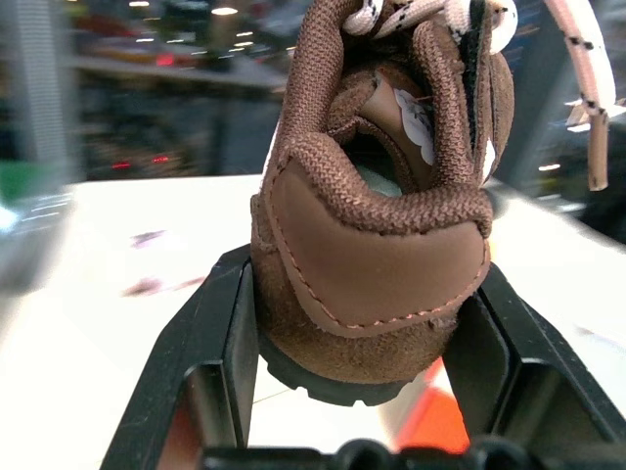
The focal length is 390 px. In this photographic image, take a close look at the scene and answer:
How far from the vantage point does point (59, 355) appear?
0.279m

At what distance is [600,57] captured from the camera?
82 millimetres

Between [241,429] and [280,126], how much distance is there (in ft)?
0.189

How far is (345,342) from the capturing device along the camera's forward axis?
2.95 inches

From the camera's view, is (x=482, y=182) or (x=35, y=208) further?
(x=35, y=208)

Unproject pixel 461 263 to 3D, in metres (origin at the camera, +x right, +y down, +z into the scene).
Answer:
(0.025, 0.005, 0.065)

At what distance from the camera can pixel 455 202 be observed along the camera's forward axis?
2.46 inches

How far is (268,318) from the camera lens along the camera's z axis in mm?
83

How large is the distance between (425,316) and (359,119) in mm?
42

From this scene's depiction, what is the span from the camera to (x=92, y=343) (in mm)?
294

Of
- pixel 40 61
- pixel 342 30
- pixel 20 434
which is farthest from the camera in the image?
pixel 40 61

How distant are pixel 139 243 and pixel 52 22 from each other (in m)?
0.359

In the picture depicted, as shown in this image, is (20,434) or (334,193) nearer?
(334,193)

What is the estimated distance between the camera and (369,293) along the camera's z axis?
0.067 m

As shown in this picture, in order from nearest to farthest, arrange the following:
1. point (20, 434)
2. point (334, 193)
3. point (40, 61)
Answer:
1. point (334, 193)
2. point (20, 434)
3. point (40, 61)

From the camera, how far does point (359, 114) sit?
0.080 metres

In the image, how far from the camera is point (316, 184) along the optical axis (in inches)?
2.53

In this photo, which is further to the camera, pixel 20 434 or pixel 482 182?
pixel 20 434

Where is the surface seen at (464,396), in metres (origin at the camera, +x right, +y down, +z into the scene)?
(0.030, 0.032, 0.076)

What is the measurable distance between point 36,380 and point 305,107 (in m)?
0.291

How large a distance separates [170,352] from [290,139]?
43mm

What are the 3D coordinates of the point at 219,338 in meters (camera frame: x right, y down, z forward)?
(-0.016, 0.018, 0.066)
